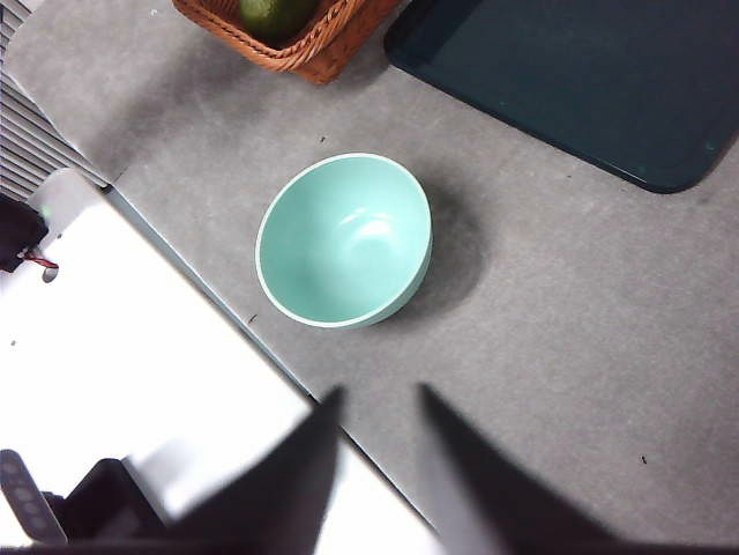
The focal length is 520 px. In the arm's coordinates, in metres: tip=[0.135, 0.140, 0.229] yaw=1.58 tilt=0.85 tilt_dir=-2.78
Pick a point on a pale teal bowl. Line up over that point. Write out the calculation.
Pale teal bowl: pixel (344, 234)
Going straight down, the gripper lands at: (508, 465)
Gap right in the picture ≈ -0.104 m
Gap up in the picture ≈ 0.163 m
Picture right, in the arm's axes = (cos(yaw), sin(yaw)) = (cos(1.58), sin(1.58)) = (-0.009, 1.000)
Picture up, in the arm's axes = (-sin(yaw), cos(yaw)) = (-1.000, -0.009)
Move = gap right × picture right + gap up × picture up = -0.104 × (-0.009, 1.000) + 0.163 × (-1.000, -0.009) = (-0.162, -0.105) m
Goal = tip + move = (0.135, 0.140) + (-0.162, -0.105) = (-0.027, 0.035) m
Length of the move = √((-0.162)² + (-0.105)²) = 0.193 m
Lined up before moving (within 0.02 m)? 0.193 ≥ 0.02, so no
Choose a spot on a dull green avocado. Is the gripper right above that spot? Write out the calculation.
Dull green avocado: pixel (270, 20)
Going straight down, the gripper lands at: (508, 465)
Gap right in the picture ≈ -0.166 m
Gap up in the picture ≈ 0.368 m
Picture right, in the arm's axes = (cos(yaw), sin(yaw)) = (cos(1.58), sin(1.58)) = (-0.009, 1.000)
Picture up, in the arm's axes = (-sin(yaw), cos(yaw)) = (-1.000, -0.009)
Move = gap right × picture right + gap up × picture up = -0.166 × (-0.009, 1.000) + 0.368 × (-1.000, -0.009) = (-0.367, -0.169) m
Goal = tip + move = (0.135, 0.140) + (-0.367, -0.169) = (-0.232, -0.029) m
Length of the move = √((-0.367)² + (-0.169)²) = 0.404 m
Lined up (within 0.02 m)? 0.404 ≥ 0.02, so no
